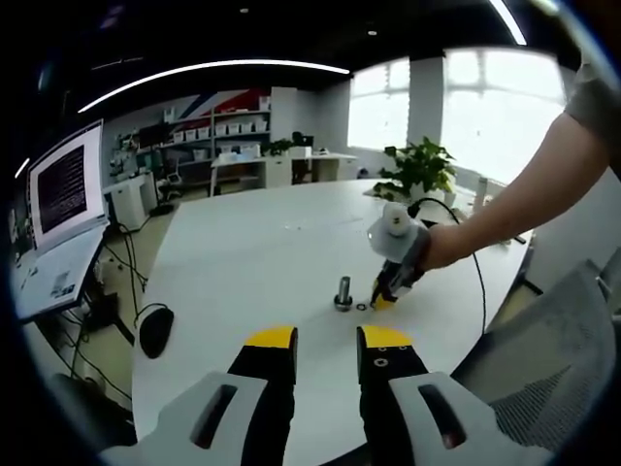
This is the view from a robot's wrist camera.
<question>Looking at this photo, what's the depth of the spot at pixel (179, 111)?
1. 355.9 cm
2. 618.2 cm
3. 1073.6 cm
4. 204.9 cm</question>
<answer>1</answer>
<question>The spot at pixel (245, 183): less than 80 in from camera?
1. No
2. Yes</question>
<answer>1</answer>
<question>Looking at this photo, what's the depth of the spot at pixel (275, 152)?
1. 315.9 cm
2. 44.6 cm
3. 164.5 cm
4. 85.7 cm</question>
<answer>1</answer>
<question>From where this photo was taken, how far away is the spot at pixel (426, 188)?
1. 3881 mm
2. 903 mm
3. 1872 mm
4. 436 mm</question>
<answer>2</answer>
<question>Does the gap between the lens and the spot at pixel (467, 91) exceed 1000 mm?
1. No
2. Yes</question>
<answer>2</answer>
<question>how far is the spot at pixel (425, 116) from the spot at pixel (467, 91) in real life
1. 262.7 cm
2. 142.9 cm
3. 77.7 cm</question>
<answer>3</answer>
